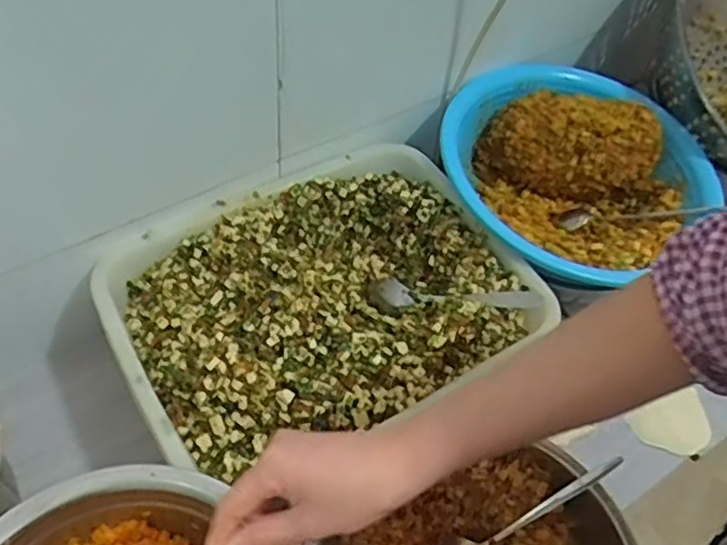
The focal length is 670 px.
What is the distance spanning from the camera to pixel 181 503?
20.21 inches

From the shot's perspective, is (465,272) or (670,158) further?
(670,158)

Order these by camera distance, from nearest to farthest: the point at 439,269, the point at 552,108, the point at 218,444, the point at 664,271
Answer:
the point at 664,271 → the point at 218,444 → the point at 439,269 → the point at 552,108

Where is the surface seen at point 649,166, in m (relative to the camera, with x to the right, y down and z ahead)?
(0.364, -0.135, 0.851)

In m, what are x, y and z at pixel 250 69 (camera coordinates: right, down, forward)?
(-0.107, -0.191, 0.629)

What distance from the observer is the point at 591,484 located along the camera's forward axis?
0.576 meters

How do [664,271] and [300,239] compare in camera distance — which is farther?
[300,239]

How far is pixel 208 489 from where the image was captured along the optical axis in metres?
0.514

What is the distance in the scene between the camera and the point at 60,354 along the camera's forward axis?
73.0cm

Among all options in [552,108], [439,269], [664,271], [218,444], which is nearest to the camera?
[664,271]

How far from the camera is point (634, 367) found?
0.424m

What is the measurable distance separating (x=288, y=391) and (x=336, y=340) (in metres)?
0.068

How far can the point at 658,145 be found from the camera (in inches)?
33.16

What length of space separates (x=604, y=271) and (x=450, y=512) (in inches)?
11.22

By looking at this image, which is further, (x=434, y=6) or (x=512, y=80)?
(x=512, y=80)

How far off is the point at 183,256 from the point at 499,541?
1.341ft

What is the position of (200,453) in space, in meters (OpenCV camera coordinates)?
(-0.139, 0.155, 0.570)

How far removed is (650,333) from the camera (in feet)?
1.406

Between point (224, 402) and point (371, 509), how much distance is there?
199mm

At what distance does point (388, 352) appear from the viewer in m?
0.600

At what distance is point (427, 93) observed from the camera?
81.8 centimetres

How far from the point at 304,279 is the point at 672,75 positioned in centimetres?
61.1

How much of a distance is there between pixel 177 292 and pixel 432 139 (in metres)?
0.396
